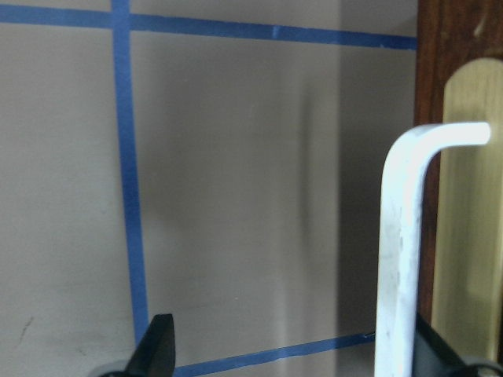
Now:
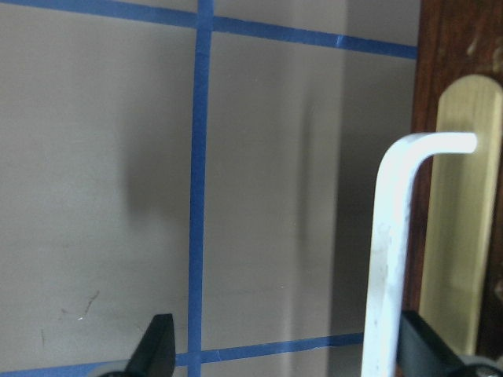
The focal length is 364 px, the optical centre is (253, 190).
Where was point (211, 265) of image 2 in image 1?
[154, 280]
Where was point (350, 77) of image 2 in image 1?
[291, 68]
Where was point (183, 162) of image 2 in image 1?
[112, 174]
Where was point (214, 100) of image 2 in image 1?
[139, 104]
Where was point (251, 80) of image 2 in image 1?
[179, 80]
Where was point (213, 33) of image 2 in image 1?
[131, 32]
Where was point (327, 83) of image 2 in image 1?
[266, 77]
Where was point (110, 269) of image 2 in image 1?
[42, 293]
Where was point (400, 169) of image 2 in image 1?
moved
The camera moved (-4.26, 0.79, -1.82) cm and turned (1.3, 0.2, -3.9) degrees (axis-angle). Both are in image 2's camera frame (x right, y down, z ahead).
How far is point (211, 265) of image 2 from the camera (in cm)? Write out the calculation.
Same point in image 1: (154, 280)
Lens distortion: small
Corrected for the turn = (154, 280) rotated by (-1.3, -0.2, 3.9) degrees = (146, 282)
Disparity in x = 146 - 211 = -65 px
Pixels from centre = 146 - 253 = -107 px
Depth = (focal length · move right - pixels from centre · move ahead) / disparity = (364 · (-4.26) - (-107) · (-1.82)) / (-65) = (-1550.64 - 194.74) / (-65) = -1745.38 / (-65) = 26.9 cm
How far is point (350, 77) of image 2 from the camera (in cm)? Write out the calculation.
Same point in image 1: (291, 68)
Lens distortion: small
Corrected for the turn = (291, 68) rotated by (-1.3, -0.2, 3.9) degrees = (297, 80)
Disparity in x = 297 - 350 = -53 px
Pixels from centre = 297 - 253 = 44 px
Depth = (focal length · move right - pixels from centre · move ahead) / disparity = (364 · (-4.26) - 44 · (-1.82)) / (-53) = (-1550.64 - (-80.08)) / (-53) = -1470.56 / (-53) = 27.7 cm
